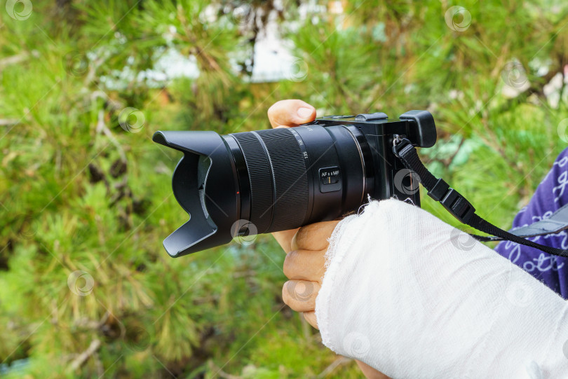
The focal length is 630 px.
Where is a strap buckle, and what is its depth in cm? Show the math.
Position in the image: (452, 201)
Edges: (434, 185), (470, 217)
Size in pixels = sqrt((470 - 434)**2 + (217 - 185)**2) = 48 px
Physical size ~ 3.2 cm
Distance = focal length * physical size / size in pixels = 630 * 3.2 / 48 = 42.0 cm
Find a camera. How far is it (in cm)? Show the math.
Position in the image: (289, 174)
Edges: (177, 199), (434, 142)
Size in pixels = sqrt((434 - 177)**2 + (199 - 142)**2) = 263 px
Physical size ~ 17.8 cm
Distance = focal length * physical size / size in pixels = 630 * 17.8 / 263 = 42.6 cm
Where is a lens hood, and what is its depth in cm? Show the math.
Position in the image: (200, 194)
Edges: (198, 131), (205, 249)
Size in pixels = sqrt((205 - 198)**2 + (249 - 131)**2) = 118 px
Physical size ~ 7.6 cm
Distance = focal length * physical size / size in pixels = 630 * 7.6 / 118 = 40.6 cm
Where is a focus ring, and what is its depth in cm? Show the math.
Position in the image: (287, 178)
Edges: (280, 128), (293, 227)
Size in pixels = sqrt((293 - 280)**2 + (227 - 128)**2) = 100 px
Physical size ~ 6.7 cm
Distance = focal length * physical size / size in pixels = 630 * 6.7 / 100 = 42.2 cm
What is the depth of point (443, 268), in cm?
37.6
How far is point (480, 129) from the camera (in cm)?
56.1
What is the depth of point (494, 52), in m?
0.619
